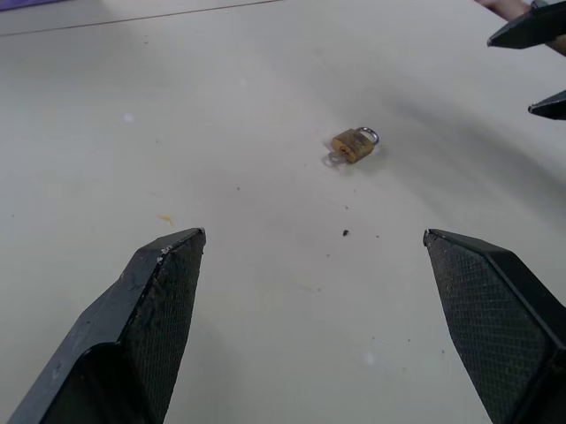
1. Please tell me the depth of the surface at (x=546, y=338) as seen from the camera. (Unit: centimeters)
The depth is 5.8 cm.
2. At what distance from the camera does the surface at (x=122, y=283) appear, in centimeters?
Estimated at 6.6 cm.
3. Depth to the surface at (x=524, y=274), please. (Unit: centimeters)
Roughly 6.9 cm from the viewpoint.
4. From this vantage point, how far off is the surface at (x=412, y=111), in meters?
About 0.303 m.
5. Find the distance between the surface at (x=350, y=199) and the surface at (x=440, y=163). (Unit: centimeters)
~9.9 cm
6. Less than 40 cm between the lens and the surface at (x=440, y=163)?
Yes
